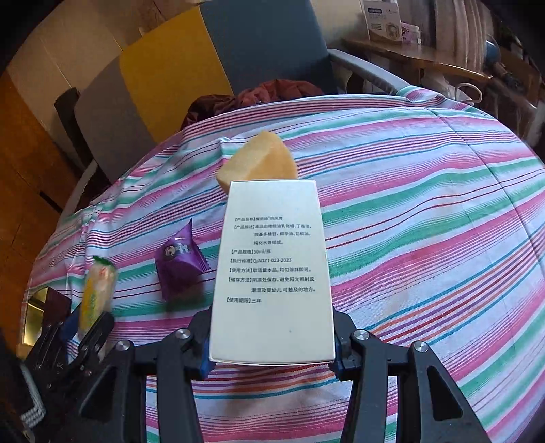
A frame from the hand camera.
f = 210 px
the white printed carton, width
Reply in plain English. In reality, the white printed carton is 4.9 cm wide.
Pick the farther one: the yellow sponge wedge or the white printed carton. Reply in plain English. Measured from the camera, the farther of the yellow sponge wedge and the white printed carton is the yellow sponge wedge.
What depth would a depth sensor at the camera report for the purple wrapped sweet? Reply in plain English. In camera coordinates, the purple wrapped sweet has a depth of 15.5 cm.
